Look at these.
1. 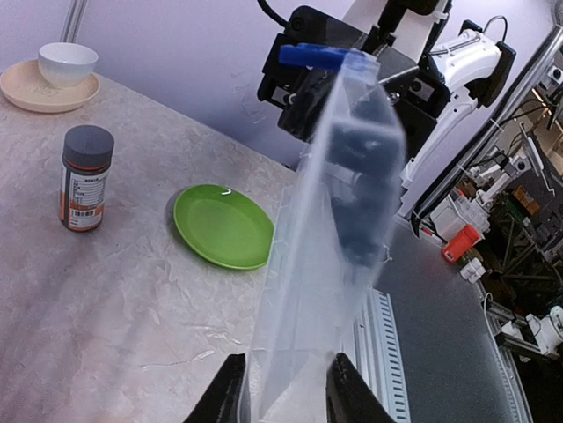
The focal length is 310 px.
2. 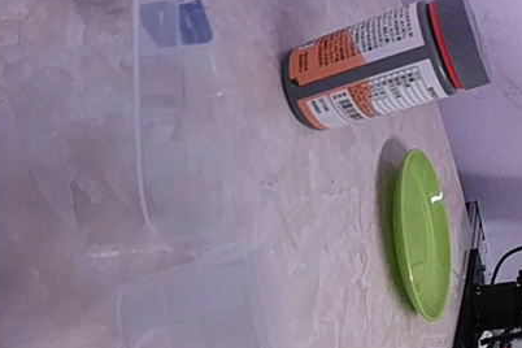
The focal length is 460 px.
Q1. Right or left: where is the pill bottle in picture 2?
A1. Right

